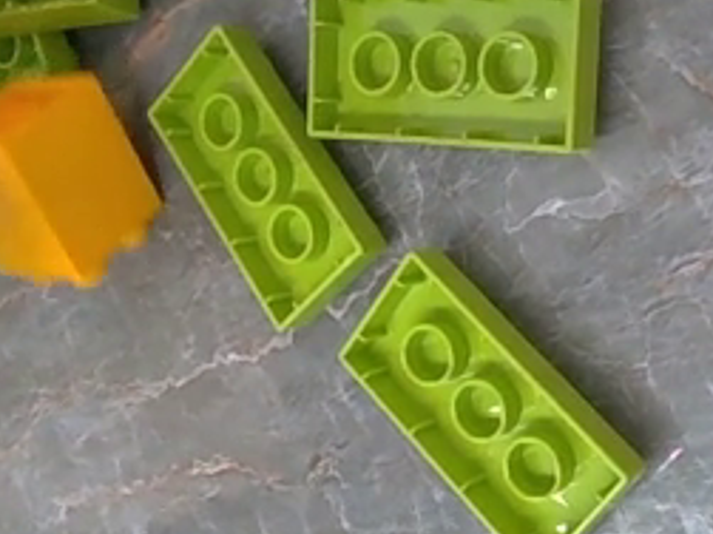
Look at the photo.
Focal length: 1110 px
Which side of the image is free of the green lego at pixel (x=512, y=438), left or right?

left

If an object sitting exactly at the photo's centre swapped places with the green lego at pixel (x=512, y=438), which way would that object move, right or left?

right

